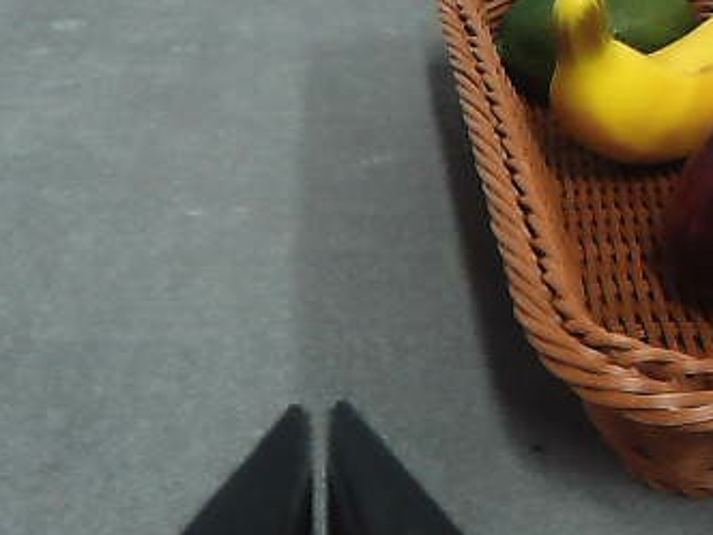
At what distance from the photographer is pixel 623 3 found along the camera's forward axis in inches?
15.44

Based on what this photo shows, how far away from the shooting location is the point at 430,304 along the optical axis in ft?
1.087

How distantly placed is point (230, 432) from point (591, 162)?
7.20 inches

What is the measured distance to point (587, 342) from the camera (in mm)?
227

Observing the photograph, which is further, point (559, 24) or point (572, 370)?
point (559, 24)

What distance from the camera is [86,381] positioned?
0.301 meters

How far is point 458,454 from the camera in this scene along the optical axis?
0.911ft

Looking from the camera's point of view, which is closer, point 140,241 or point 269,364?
point 269,364

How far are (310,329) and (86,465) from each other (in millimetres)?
83

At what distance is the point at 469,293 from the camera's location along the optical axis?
0.335 m

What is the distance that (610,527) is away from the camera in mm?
260

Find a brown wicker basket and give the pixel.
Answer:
[595,306]

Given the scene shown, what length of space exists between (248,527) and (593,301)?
240 mm

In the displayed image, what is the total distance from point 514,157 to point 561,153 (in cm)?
10.7

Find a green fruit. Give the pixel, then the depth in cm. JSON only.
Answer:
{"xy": [645, 7], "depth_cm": 39.4}

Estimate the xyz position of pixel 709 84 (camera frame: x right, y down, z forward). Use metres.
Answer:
(0.127, -0.066, 0.353)

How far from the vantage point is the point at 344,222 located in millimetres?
369

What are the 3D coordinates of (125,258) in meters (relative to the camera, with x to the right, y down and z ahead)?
(-0.084, -0.003, 0.351)

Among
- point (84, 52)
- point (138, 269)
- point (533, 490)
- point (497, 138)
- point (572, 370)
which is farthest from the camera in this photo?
point (84, 52)
